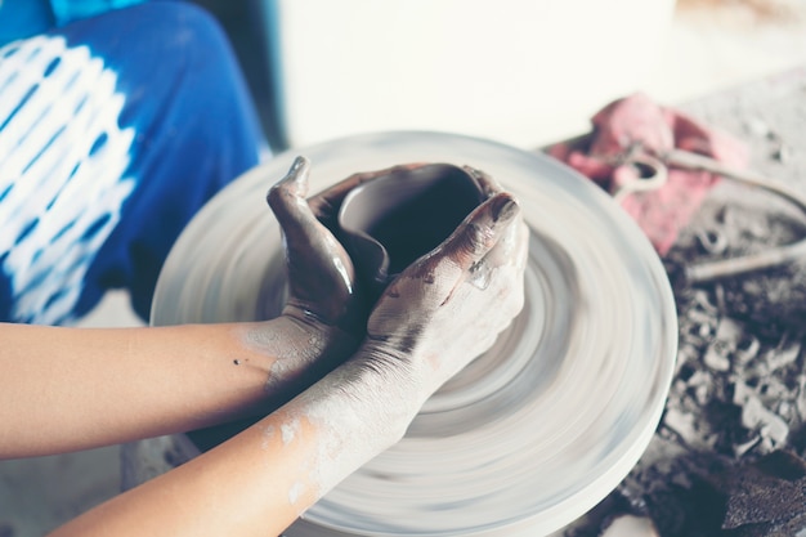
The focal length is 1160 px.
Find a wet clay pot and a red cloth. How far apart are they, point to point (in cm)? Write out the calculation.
Wet clay pot: pixel (403, 218), depth ≈ 69.4 cm
Red cloth: pixel (653, 141), depth ≈ 91.8 cm
Difference in the image plane ≈ 21.1 cm
Depth difference = 91.8 - 69.4 = 22.4 cm
Straight-line distance = √(difference in the image plane² + depth difference²) = √(21.1² + 22.4²) = 30.8 cm
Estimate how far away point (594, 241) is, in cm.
71.1
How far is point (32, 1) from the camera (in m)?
0.813
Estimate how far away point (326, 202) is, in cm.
66.7
